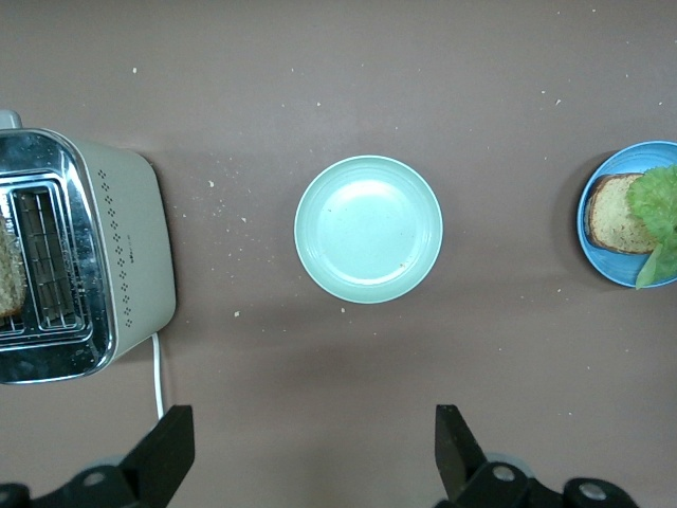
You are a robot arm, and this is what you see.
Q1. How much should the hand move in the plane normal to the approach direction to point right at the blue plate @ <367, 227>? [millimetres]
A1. Right: 45 millimetres and up: 70 millimetres.

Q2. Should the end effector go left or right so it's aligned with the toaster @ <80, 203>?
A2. Left.

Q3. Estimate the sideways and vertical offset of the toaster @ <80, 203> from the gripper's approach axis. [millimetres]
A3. Left: 236 millimetres and up: 94 millimetres.

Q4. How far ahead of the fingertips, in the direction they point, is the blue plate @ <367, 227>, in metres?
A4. 0.409 metres.

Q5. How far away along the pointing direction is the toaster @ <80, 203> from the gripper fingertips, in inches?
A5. 9.0 inches.

